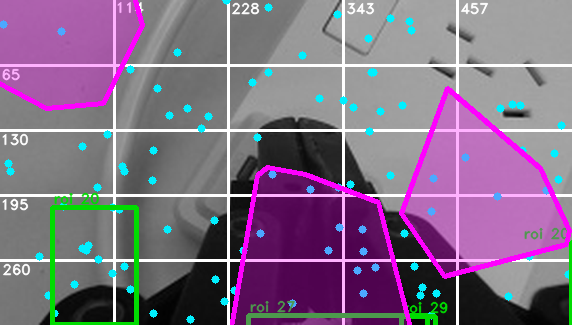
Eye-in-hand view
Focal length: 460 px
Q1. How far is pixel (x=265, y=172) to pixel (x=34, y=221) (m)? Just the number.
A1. 0.080

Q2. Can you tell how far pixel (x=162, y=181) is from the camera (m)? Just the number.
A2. 0.132

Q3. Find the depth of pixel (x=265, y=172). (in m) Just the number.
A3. 0.084

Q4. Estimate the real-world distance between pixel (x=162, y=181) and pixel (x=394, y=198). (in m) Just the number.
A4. 0.066

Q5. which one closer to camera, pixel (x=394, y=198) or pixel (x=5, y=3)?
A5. pixel (x=394, y=198)

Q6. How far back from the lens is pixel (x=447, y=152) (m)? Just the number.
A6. 0.120

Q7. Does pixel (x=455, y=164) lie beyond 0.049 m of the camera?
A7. yes

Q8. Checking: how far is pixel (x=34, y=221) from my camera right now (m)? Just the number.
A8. 0.125

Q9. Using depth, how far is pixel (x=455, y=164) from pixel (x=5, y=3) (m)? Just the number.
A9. 0.141

